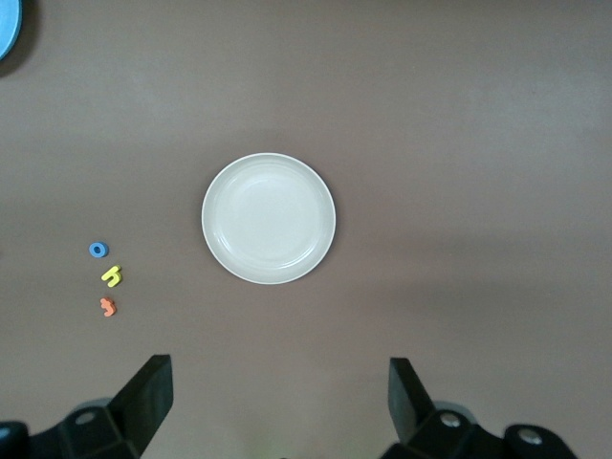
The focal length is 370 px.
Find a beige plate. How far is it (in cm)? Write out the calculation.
Location: (269, 217)
Opposite edges: (201, 218), (336, 218)
Apparent size = 336 − 201 = 135 px
Real size ≈ 20.1 cm
Distance from the camera = focal length × real size ÷ apparent size = 370 × 20.1 ÷ 135 = 55.1 cm
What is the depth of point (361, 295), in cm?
59.7
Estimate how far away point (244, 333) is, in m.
0.613
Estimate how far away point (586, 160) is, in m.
0.551
